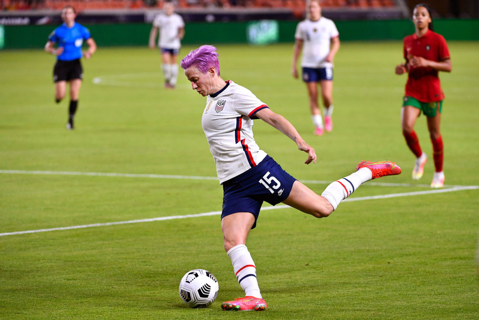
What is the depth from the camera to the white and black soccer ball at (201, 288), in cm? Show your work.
Edge pixels: (178, 288), (218, 288)
Physical size across the view ≈ 29.9 cm
Apparent size = 218 - 178 = 40 px
Focal length ≈ 1610 px
Depth = focal length × physical size / apparent size = 1610 × 29.9 / 40 = 1203.5 cm
